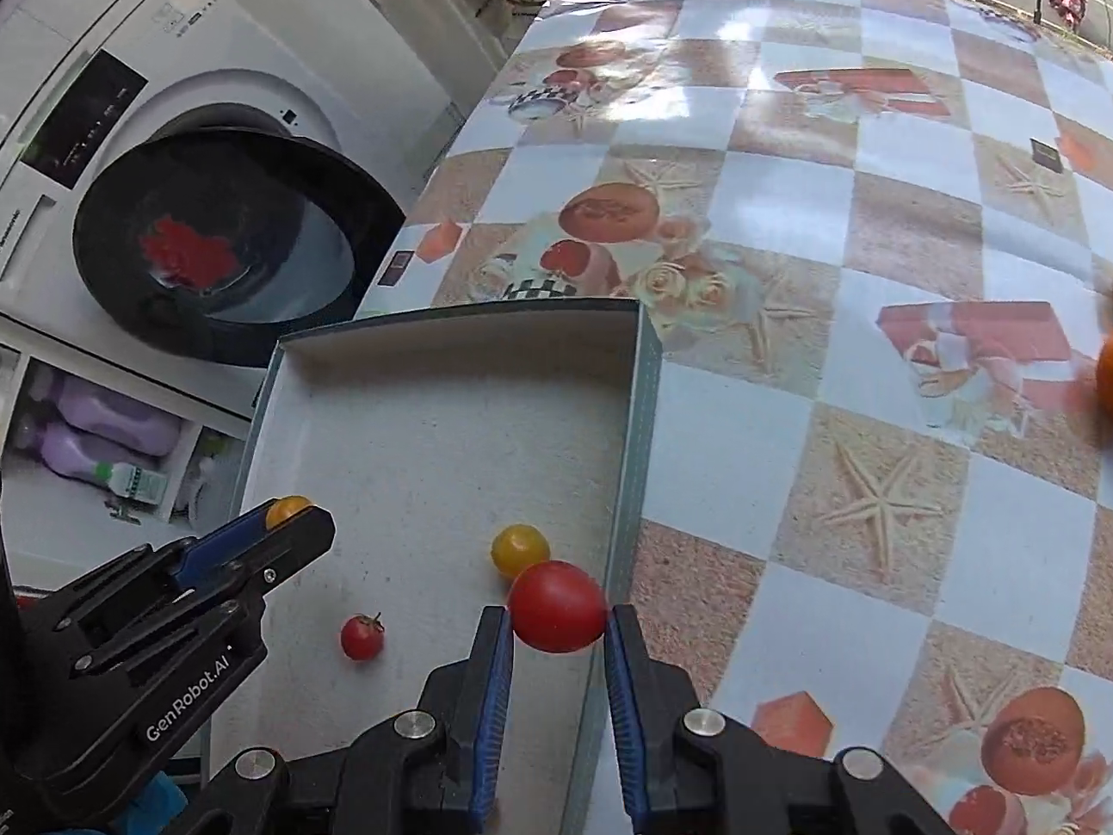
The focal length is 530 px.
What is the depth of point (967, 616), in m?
0.14
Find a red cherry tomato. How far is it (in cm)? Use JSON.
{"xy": [364, 634], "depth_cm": 21.3}
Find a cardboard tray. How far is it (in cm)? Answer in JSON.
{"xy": [450, 425], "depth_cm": 24.0}
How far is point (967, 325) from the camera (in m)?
0.16
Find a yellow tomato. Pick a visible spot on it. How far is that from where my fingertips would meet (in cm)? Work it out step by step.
Where the fingertips would meet: at (559, 636), depth: about 12.9 cm
Yellow tomato: at (517, 546), depth: about 19.3 cm
Ahead = object depth - fingertip depth = 19.3 - 12.9 = 6.4 cm
Right of the fingertips: about -1.5 cm
Down from the fingertips: about -1.6 cm
Total distance = sqrt(ahead^2 + right^2 + down^2) = sqrt(6.4^2 + (-1.5)^2 + (-1.6)^2) = 6.8 cm
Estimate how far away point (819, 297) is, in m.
0.19
